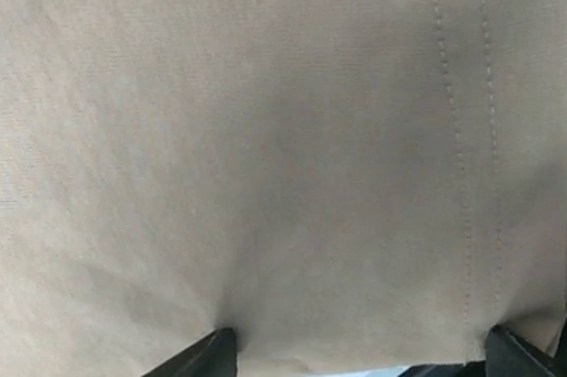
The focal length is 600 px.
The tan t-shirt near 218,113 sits 3 in from the gripper's fingertips.
